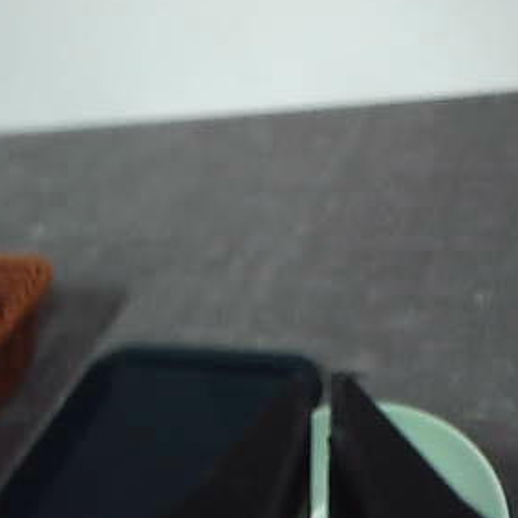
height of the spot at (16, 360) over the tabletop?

About 0.022 m

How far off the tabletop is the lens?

About 0.343 m

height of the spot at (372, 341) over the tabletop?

About 0.000 m

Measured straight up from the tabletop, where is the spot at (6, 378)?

About 0.016 m

